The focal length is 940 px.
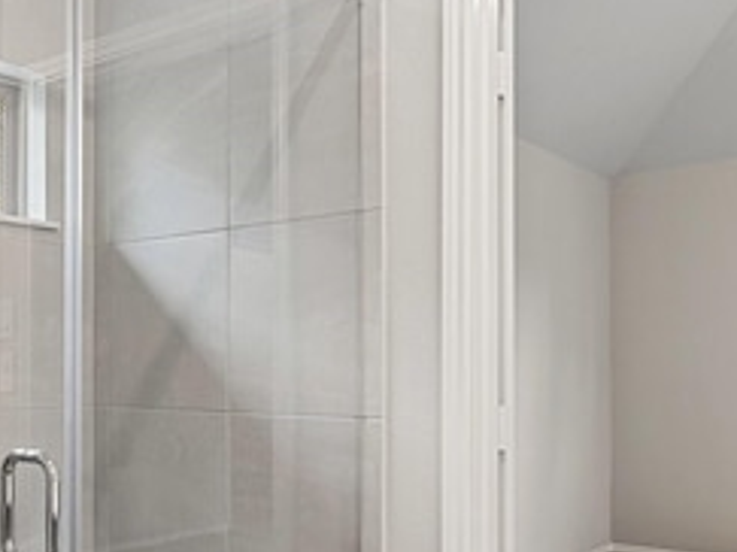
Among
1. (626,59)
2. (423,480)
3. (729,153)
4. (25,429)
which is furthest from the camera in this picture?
(729,153)

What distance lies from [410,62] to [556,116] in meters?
3.26

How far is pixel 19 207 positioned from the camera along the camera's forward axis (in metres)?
1.71

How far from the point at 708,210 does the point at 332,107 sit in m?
4.34

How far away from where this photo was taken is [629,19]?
15.2 feet

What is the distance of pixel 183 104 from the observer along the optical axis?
1978 mm

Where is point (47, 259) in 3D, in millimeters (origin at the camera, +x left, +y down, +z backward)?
(596, -28, -1695)

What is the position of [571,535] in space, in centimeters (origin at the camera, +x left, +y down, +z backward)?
(-117, 153, -551)

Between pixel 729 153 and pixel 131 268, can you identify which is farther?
pixel 729 153

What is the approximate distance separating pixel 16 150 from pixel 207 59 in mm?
479

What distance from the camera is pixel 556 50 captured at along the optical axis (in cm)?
458

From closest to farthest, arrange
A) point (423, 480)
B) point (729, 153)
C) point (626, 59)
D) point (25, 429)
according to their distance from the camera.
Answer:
point (25, 429) → point (423, 480) → point (626, 59) → point (729, 153)

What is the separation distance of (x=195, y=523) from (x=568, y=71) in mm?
3479

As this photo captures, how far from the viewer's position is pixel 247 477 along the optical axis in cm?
199

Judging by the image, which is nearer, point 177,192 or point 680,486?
point 177,192

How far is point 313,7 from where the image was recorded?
6.86ft

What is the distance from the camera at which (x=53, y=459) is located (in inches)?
64.5

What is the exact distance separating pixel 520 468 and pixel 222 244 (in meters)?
3.37

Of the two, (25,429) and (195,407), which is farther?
(195,407)

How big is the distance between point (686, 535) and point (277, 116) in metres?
4.71

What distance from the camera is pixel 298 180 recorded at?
207 cm

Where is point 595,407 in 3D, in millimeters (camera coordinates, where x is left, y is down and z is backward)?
(-1379, 835, -5902)

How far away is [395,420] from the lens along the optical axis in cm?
200
